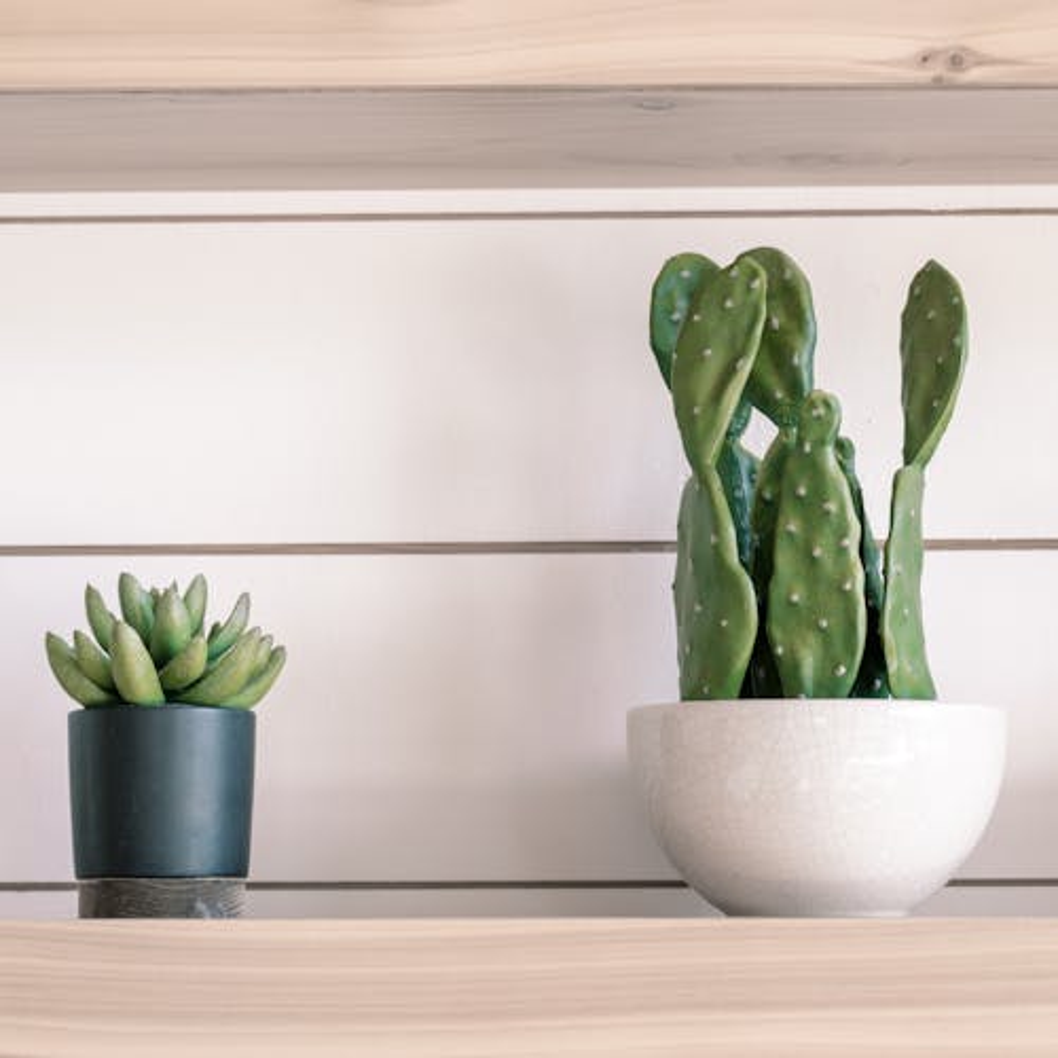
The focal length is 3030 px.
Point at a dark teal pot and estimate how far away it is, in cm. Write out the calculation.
Position in the image: (161, 792)
Edges: (70, 792), (252, 790)
Span in the image = √((252 - 70)² + (792 - 790)²) = 182 px
Real span ≈ 7.9 cm
Depth = focal length · real span / span in the image = 3030 · 7.9 / 182 = 131.5 cm
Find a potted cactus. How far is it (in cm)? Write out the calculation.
Position in the image: (807, 616)
Edges: (769, 248), (832, 908)
Span in the image = √((832 - 769)² + (908 - 248)²) = 663 px
Real span ≈ 28.7 cm
Depth = focal length · real span / span in the image = 3030 · 28.7 / 663 = 131.2 cm
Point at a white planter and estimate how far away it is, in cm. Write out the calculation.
Position in the image: (819, 798)
Edges: (646, 798), (993, 798)
Span in the image = 993 - 646 = 347 px
Real span ≈ 14.8 cm
Depth = focal length · real span / span in the image = 3030 · 14.8 / 347 = 129.2 cm
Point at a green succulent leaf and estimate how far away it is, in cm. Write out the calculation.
Position in the image: (134, 667)
Edges: (117, 623), (149, 703)
Span in the image = √((149 - 117)² + (703 - 623)²) = 86 px
Real span ≈ 3.7 cm
Depth = focal length · real span / span in the image = 3030 · 3.7 / 86 = 130.4 cm
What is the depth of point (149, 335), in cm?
151.0
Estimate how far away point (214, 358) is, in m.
1.51
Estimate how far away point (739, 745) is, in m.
1.29
